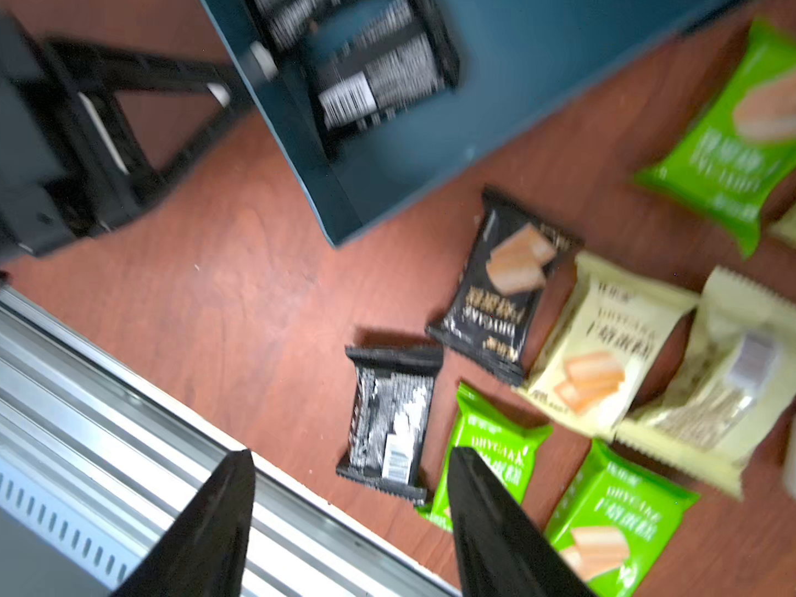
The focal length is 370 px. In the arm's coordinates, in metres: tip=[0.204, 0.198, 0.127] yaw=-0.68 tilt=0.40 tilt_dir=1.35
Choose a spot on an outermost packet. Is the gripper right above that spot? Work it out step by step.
Outermost packet: pixel (760, 341)
Spot straight below the gripper: (398, 333)
Error right in the picture: about 0.154 m
Error up in the picture: about 0.015 m, ignoring height (the point only appears below the landing spot because of the viewpoint)
Picture right, in the arm's axes = (cos(yaw), sin(yaw)) = (cos(-0.68), sin(-0.68)) = (0.778, -0.629)
Picture up, in the arm's axes = (-sin(yaw), cos(yaw)) = (0.629, 0.778)
Move = error right * picture right + error up * picture up = 0.154 * (0.778, -0.629) + 0.015 * (0.629, 0.778) = (0.129, -0.085) m
Goal = tip + move = (0.204, 0.198) + (0.129, -0.085) = (0.333, 0.113) m
Length of the move = sqrt(0.129^2 + (-0.085)^2) = 0.154 m
Lined up (within 0.02 m)? 0.154 >= 0.02, so no
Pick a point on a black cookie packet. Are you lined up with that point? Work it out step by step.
Black cookie packet: pixel (522, 247)
Spot straight below the gripper: (398, 333)
Error right in the picture: about 0.061 m
Error up in the picture: about 0.049 m
Picture right, in the arm's axes = (cos(yaw), sin(yaw)) = (cos(-0.68), sin(-0.68)) = (0.778, -0.629)
Picture up, in the arm's axes = (-sin(yaw), cos(yaw)) = (0.629, 0.778)
Move = error right * picture right + error up * picture up = 0.061 * (0.778, -0.629) + 0.049 * (0.629, 0.778) = (0.078, 0.000) m
Goal = tip + move = (0.204, 0.198) + (0.078, 0.000) = (0.282, 0.198) m
Length of the move = sqrt(0.078^2 + 0.000^2) = 0.078 m
Lined up (within 0.02 m)? 0.078 >= 0.02, so no
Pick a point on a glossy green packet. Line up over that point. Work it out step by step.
Glossy green packet: pixel (793, 94)
Spot straight below the gripper: (398, 333)
Error right in the picture: about 0.159 m
Error up in the picture: about 0.109 m
Picture right, in the arm's axes = (cos(yaw), sin(yaw)) = (cos(-0.68), sin(-0.68)) = (0.778, -0.629)
Picture up, in the arm's axes = (-sin(yaw), cos(yaw)) = (0.629, 0.778)
Move = error right * picture right + error up * picture up = 0.159 * (0.778, -0.629) + 0.109 * (0.629, 0.778) = (0.192, -0.015) m
Goal = tip + move = (0.204, 0.198) + (0.192, -0.015) = (0.396, 0.183) m
Length of the move = sqrt(0.192^2 + (-0.015)^2) = 0.193 m
Lined up before the move (within 0.02 m)? 0.193 >= 0.02, so no
